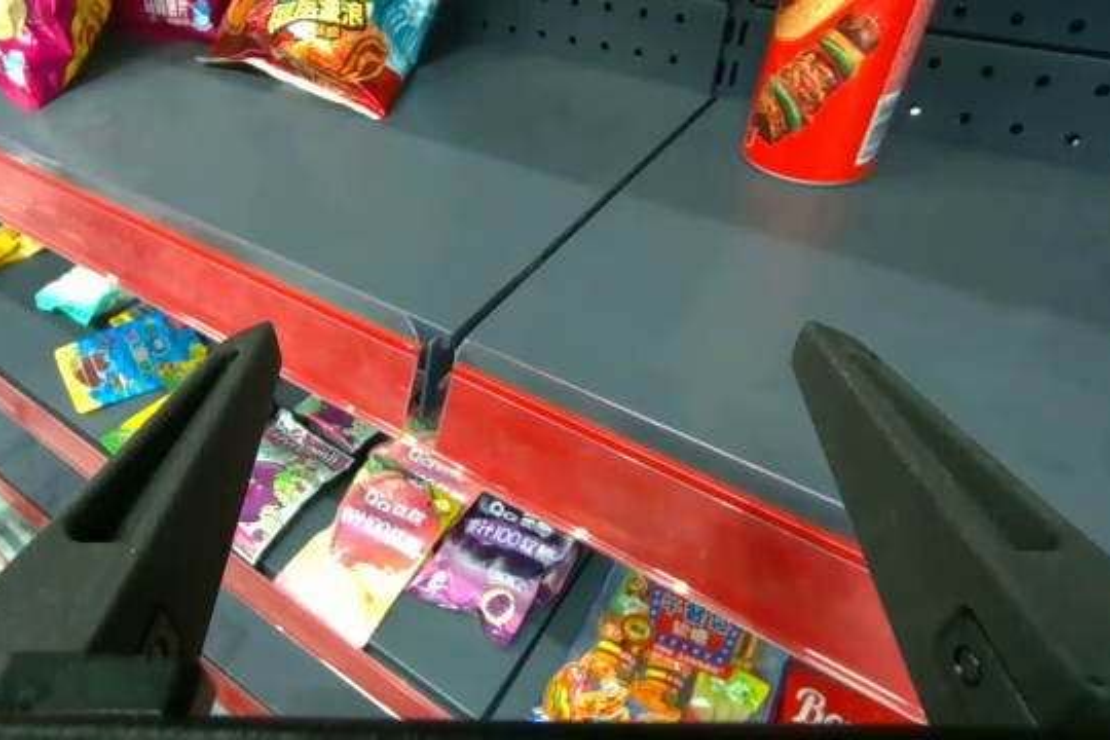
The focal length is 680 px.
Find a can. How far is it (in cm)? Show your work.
Location: (845, 42)
Endpoints: (764, 65), (900, 99)
Size in the image = sqrt((900 - 764)**2 + (99 - 65)**2) = 140 px
True size ~ 6.4 cm
Depth = focal length * true size / size in the image = 680 * 6.4 / 140 = 31.1 cm
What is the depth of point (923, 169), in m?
0.36
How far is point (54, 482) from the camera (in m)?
1.23
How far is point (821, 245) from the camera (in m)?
0.31
